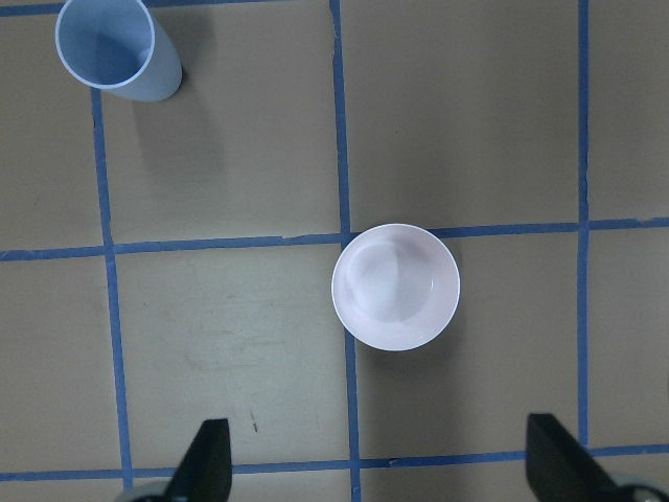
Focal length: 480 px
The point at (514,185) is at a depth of 483 mm.
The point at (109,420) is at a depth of 505 mm.
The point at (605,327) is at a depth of 495 mm.
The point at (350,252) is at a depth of 475 mm.
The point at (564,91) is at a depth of 475 mm.
